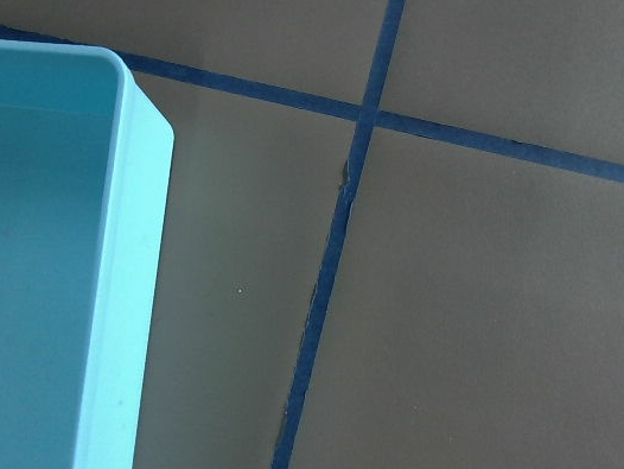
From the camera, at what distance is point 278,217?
33.3cm

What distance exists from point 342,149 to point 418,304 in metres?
0.103

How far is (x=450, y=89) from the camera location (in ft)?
1.080

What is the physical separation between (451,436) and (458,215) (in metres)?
0.129

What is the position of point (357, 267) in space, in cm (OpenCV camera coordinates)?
(2.7, 2.0, 33.1)

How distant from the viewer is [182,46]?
337 mm

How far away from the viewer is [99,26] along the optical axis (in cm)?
34.0

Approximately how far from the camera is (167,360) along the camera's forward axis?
33.5 centimetres

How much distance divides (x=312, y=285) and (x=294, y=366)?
4.9cm

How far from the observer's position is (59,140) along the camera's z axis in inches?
13.25

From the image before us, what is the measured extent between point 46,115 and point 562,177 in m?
0.317

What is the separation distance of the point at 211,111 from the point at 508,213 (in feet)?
0.621

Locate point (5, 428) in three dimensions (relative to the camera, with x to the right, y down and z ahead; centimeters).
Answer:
(-18.8, 11.9, 33.6)

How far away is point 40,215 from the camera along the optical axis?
0.336 meters

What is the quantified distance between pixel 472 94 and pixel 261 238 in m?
0.154

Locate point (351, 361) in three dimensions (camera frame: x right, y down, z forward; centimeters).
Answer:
(2.4, 7.5, 33.0)

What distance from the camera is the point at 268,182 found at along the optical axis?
1.094 feet

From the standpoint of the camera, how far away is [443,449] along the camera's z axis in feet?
1.074
